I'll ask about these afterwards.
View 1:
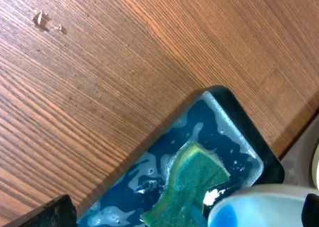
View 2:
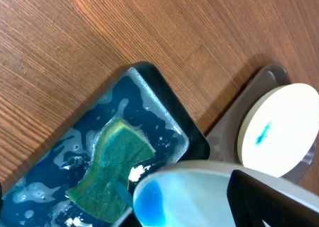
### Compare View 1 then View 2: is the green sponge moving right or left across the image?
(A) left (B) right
(A) left

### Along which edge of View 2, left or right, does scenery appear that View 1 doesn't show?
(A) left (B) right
(B) right

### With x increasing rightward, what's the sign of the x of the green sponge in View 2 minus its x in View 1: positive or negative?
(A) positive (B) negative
(B) negative

